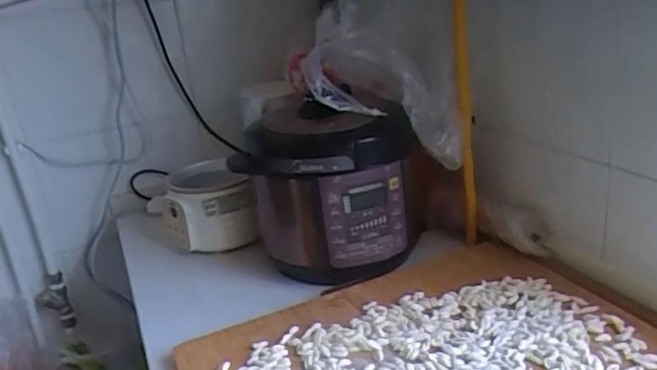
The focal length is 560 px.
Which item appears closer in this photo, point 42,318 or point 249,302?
point 249,302

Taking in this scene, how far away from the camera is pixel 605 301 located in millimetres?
732

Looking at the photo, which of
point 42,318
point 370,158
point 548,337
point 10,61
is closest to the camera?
point 548,337

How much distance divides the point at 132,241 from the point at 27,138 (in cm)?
29.0

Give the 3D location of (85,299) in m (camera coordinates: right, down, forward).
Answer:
(-0.544, 0.257, 1.257)

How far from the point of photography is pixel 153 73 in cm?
117.5

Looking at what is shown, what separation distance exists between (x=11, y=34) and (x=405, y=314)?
2.976ft

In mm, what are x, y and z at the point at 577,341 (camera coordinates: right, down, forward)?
(293, 184, 662)

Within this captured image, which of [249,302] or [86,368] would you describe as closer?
[249,302]

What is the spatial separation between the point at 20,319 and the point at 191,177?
47.7cm

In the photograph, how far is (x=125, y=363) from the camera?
1.262 metres

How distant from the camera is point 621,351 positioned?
2.100 ft

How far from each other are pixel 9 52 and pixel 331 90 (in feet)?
2.313

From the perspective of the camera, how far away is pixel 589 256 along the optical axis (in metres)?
0.793

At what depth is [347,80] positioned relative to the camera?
0.941m

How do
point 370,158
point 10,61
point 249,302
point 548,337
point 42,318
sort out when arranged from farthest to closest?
1. point 42,318
2. point 10,61
3. point 249,302
4. point 370,158
5. point 548,337

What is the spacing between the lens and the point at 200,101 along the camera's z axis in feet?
3.974

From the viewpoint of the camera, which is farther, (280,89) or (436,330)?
(280,89)

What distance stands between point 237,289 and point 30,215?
51.5 cm

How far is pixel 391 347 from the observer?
0.690m

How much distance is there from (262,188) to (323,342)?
0.285 metres

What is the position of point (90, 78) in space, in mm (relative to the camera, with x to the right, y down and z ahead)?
(-485, -216, 1144)

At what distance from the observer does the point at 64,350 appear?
1.163 m
